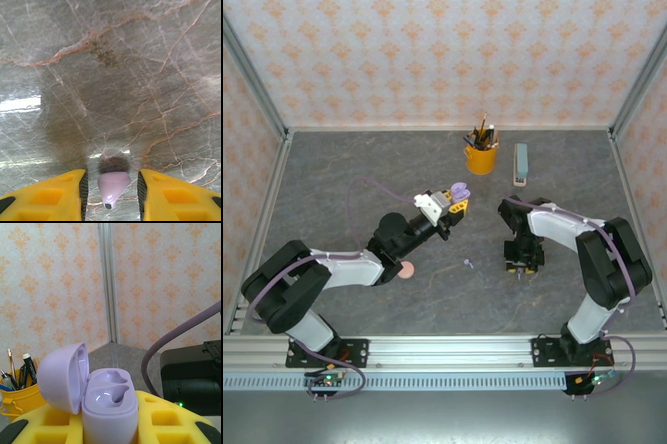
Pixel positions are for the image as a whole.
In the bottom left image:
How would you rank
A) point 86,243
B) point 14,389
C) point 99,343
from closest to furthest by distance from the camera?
point 14,389 → point 86,243 → point 99,343

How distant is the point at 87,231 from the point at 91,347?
1.480 ft

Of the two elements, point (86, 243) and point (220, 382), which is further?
point (86, 243)

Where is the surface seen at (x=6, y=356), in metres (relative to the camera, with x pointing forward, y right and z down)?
(0.510, -0.295, 0.066)

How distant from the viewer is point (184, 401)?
0.173m

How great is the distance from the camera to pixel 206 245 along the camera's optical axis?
534mm

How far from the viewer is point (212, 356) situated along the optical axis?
0.170m

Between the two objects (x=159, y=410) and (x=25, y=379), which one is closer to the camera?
(x=159, y=410)

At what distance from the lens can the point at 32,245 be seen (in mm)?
524

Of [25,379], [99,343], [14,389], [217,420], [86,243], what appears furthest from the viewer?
[99,343]

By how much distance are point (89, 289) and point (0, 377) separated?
1.435 ft

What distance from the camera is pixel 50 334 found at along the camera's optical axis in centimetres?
61.3

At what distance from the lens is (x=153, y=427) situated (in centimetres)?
5.8

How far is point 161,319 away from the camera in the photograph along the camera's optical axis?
69.5 centimetres

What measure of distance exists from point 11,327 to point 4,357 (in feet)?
0.288

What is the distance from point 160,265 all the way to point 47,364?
65.7 cm

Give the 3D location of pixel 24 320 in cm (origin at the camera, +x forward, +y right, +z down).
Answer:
(53.8, -25.6, -3.9)

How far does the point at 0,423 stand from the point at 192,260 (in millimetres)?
683

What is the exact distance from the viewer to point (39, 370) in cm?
6.3

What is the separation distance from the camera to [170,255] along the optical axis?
1.994ft

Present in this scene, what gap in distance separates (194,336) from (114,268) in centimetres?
41.5

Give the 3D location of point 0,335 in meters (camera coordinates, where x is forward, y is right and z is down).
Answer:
(0.489, -0.302, 0.006)
